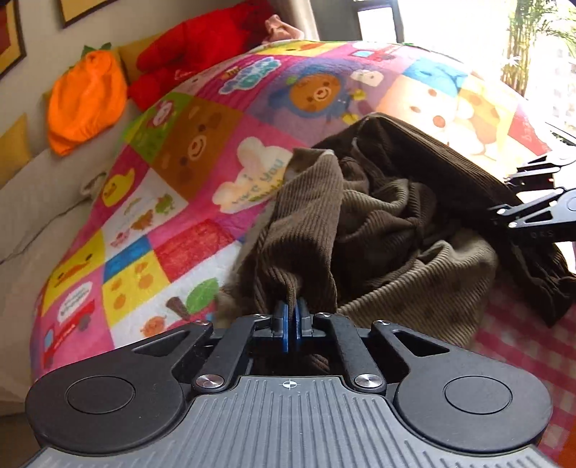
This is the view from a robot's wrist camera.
Input: Find the distance between the brown corduroy garment at 378,215 and the camera.
(A) 487 mm
(B) 203 mm
(C) 314 mm
Output: B
Input: Could you tell me how far apart the spot at pixel 228,30 and the colourful cartoon blanket at 187,151 really are?
(A) 977 mm
(B) 508 mm
Output: B
Input: Tell me the distance from the camera to the colourful cartoon blanket at 187,151.
(A) 814 mm
(B) 485 mm
(C) 289 mm
Output: B
Input: What's the depth of the spot at pixel 228,30 in this frame?
(A) 2047 mm
(B) 646 mm
(C) 363 mm
(D) 1150 mm
Output: B
Input: What is the distance between the camera and the spot at pixel 365,153?
(A) 276 mm
(B) 189 mm
Output: A
Input: What is the distance between the camera and the spot at pixel 108,243?
(A) 308 mm
(B) 467 mm
(C) 710 mm
Output: B
Input: I'm checking: the spot at pixel 405,246 further than 460 mm from the camera?
(A) Yes
(B) No
Output: B
